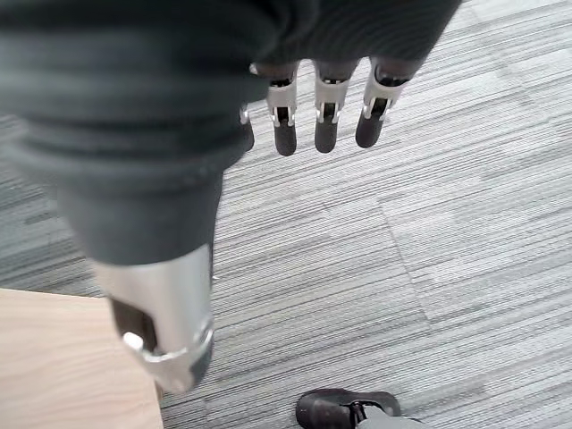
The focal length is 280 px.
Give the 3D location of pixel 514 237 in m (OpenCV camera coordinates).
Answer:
(0.484, 0.018, 0.563)

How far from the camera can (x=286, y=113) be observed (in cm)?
15.7

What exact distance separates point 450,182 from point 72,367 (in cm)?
76.2

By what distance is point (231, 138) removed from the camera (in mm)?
60

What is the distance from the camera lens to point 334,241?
1.941ft

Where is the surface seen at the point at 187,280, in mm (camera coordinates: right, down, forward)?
(-20, 12, 67)

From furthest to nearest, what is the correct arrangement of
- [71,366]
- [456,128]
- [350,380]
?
[456,128]
[350,380]
[71,366]

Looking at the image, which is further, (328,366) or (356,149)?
(356,149)

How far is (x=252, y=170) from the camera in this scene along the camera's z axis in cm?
66.6

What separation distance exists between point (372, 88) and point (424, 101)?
2.241 feet

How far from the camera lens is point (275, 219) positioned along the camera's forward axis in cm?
61.9

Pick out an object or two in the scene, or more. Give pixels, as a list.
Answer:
- carpet (466, 232)

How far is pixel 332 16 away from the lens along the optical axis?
67 millimetres

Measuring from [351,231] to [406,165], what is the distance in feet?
0.668

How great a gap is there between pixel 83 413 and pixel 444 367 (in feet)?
1.906

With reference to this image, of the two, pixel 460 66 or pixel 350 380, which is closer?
pixel 350 380

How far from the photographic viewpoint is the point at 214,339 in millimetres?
551

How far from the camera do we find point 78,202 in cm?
5.3
